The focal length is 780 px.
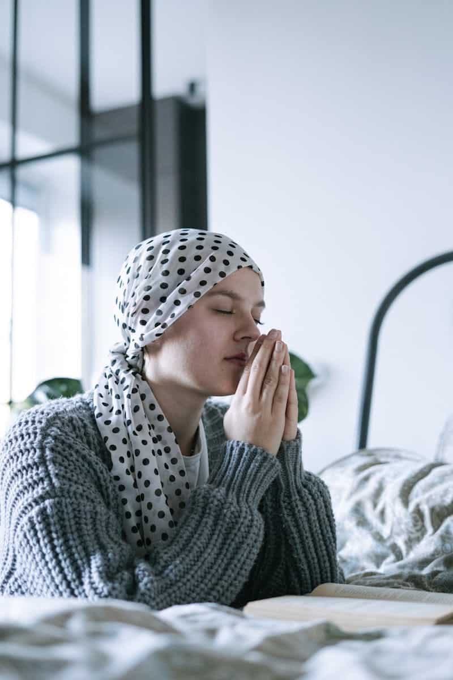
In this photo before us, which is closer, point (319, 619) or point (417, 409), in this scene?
point (319, 619)

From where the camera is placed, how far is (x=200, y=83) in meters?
3.48

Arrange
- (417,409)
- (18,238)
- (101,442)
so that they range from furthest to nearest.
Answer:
(18,238) > (417,409) > (101,442)

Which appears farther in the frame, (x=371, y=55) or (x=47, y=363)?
(x=47, y=363)

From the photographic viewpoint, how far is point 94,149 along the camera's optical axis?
3.32m

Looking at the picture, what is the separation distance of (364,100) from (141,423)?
166 cm

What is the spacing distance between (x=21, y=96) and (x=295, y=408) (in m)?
2.43

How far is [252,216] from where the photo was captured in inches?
107

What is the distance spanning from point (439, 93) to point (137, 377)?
156 centimetres

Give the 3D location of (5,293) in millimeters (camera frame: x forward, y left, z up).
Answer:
(3107, 877, 183)

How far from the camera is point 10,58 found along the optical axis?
3.25 m

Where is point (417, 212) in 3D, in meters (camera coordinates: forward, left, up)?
(2.39, -0.58, 0.39)

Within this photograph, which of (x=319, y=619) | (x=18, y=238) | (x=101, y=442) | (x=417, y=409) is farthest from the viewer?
(x=18, y=238)

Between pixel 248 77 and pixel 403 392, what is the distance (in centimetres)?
125

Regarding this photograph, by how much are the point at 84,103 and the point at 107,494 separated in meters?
2.56

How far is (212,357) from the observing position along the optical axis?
4.21 feet

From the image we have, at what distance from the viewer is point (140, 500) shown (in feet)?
3.98

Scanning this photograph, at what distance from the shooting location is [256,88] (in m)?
2.75

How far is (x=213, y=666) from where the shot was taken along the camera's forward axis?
519mm

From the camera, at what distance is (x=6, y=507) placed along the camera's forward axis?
1.13m

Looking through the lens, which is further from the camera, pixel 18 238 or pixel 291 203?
pixel 18 238

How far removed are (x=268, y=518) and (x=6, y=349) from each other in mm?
2038

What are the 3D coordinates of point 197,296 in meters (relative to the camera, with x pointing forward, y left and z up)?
(1.28, 0.05, 0.07)
